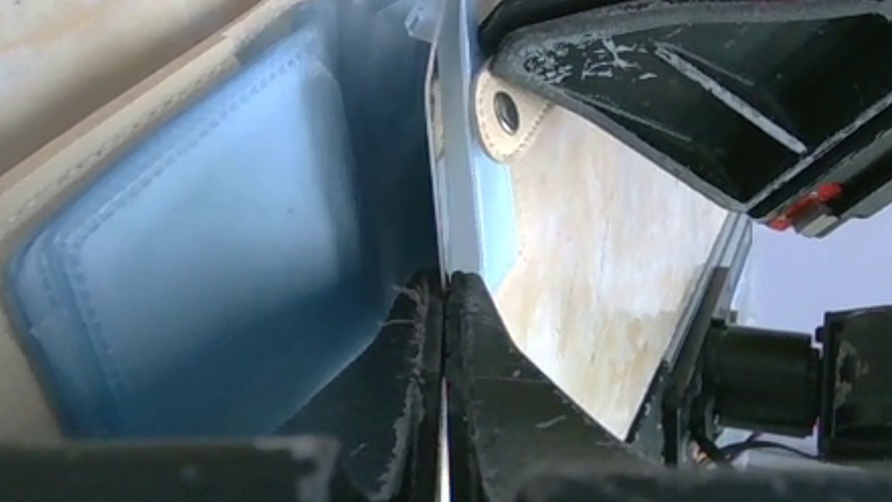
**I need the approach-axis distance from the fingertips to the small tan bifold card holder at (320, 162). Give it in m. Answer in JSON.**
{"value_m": 0.008}

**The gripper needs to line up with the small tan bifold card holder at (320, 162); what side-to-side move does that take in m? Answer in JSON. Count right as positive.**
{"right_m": -0.019}

